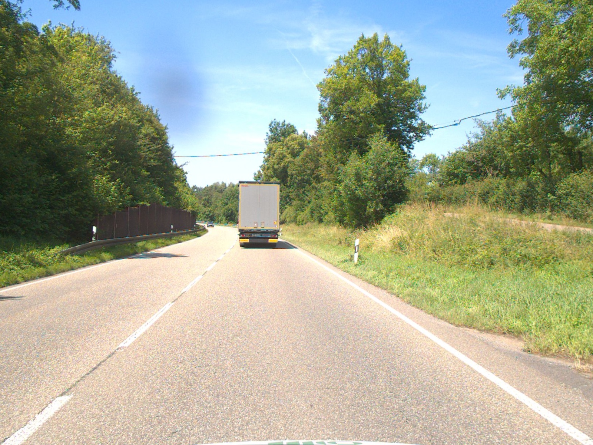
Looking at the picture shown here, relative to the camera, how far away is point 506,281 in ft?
35.1

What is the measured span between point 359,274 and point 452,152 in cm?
4031

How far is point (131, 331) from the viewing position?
825 cm

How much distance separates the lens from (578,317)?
26.9 ft

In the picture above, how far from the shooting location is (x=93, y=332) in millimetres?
8284

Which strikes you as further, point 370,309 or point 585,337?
point 370,309

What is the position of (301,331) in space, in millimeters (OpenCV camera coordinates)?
(62, 1454, 8371)

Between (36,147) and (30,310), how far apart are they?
2142cm

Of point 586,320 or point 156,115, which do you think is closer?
point 586,320

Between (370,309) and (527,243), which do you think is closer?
(370,309)

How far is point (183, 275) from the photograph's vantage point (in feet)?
57.1

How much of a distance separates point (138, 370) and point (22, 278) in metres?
10.5

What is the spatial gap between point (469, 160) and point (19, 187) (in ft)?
119

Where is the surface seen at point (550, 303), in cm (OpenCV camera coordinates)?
(365, 110, 869)

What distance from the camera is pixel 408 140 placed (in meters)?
54.1

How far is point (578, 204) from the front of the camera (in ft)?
92.6

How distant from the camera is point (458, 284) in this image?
39.1 feet

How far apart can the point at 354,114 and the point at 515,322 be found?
1832 inches

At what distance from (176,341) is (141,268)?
42.0ft

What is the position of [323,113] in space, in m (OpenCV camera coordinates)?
(2.11, -8.21, 47.19)

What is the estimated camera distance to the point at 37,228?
25.0 metres

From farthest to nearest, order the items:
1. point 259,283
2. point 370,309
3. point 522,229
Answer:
point 522,229 → point 259,283 → point 370,309

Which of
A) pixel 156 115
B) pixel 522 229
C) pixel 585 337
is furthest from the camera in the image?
pixel 156 115
